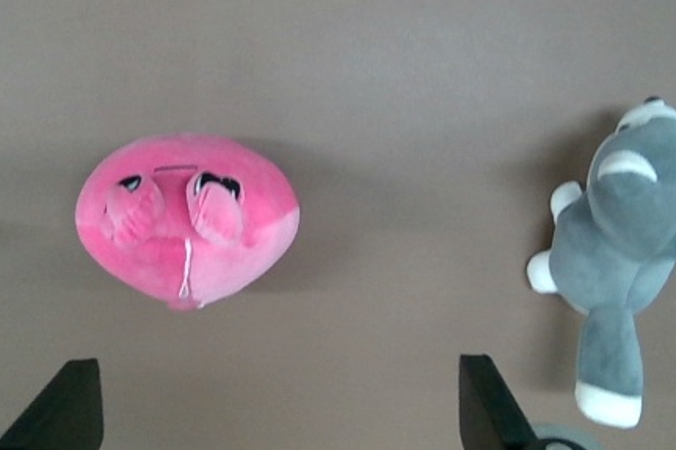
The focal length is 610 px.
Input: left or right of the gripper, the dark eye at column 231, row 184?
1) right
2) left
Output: 2
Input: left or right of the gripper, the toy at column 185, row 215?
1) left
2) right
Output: 1
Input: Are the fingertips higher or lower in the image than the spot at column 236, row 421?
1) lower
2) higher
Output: 2
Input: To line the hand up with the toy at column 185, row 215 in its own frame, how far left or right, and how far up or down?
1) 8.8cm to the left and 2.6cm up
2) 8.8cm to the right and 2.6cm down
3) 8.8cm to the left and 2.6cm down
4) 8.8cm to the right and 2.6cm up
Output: 3
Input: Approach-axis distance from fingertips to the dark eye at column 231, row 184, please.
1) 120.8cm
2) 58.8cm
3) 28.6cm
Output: 3
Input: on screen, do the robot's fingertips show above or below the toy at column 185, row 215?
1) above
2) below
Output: 2
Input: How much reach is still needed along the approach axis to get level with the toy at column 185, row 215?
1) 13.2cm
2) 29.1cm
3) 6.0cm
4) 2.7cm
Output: 2
